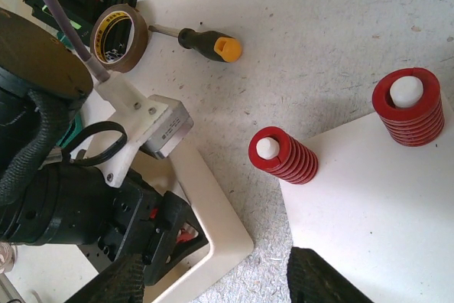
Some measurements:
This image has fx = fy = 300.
what move, relative to the hand itself, reaches the screwdriver
right: 0.5 centimetres; up: 4.3 centimetres; forward: 25.3 centimetres

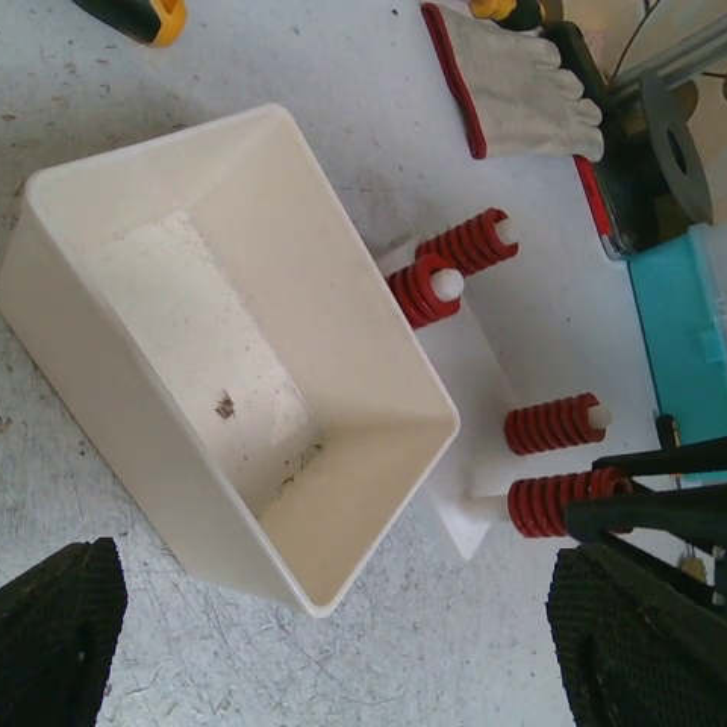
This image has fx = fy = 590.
what move, relative to the hand itself, reaches the screwdriver at pixel 150,21
left: 8.3 centimetres; up: 9.8 centimetres; forward: 21.4 centimetres

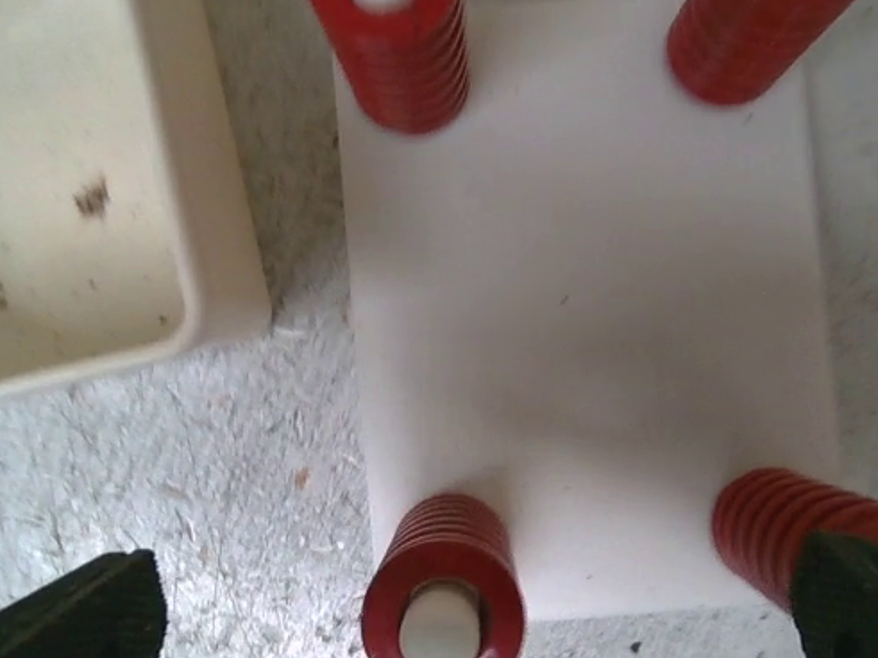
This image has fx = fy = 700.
what move, relative to the hand itself, reaches the cream rectangular plastic tray at pixel 74,235
left: 11.0 centimetres; up: 1.2 centimetres; forward: 11.0 centimetres

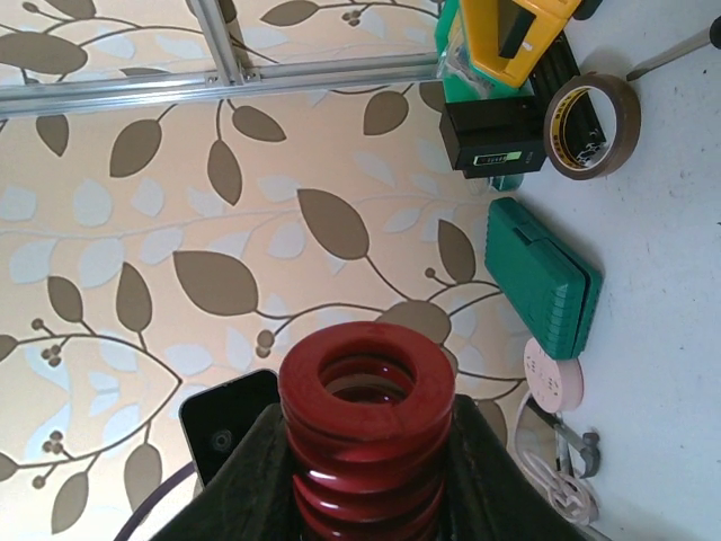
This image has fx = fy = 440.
what move, relative to the hand itself, reaches the large red coiled steel spring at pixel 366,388
right: 0.1 centimetres; up: 1.0 centimetres; back: 0.1 centimetres

